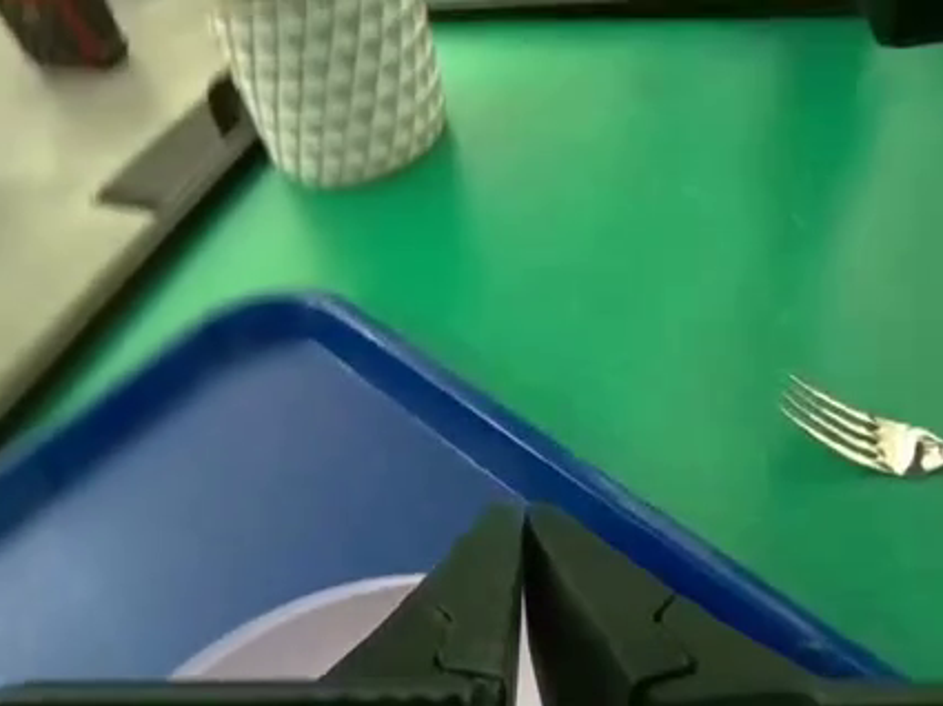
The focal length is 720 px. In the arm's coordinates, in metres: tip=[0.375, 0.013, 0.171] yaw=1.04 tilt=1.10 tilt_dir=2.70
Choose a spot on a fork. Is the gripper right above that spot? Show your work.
Fork: pixel (886, 445)
Going straight down, the gripper lands: below the picture
Gap right in the picture ≈ 0.142 m
Gap up in the picture ≈ 0.130 m
Picture right, in the arm's axes = (cos(yaw), sin(yaw)) = (cos(1.04), sin(1.04)) = (0.506, 0.862)
Picture up, in the arm's axes = (-sin(yaw), cos(yaw)) = (-0.862, 0.506)
Move = gap right × picture right + gap up × picture up = 0.142 × (0.506, 0.862) + 0.130 × (-0.862, 0.506) = (-0.040, 0.188) m
New position = tip + move = (0.375, 0.013) + (-0.040, 0.188) = (0.335, 0.201) m
Length of the move = √((-0.040)² + 0.188²) = 0.192 m
Lined up (within 0.02 m)? 0.192 ≥ 0.02, so no
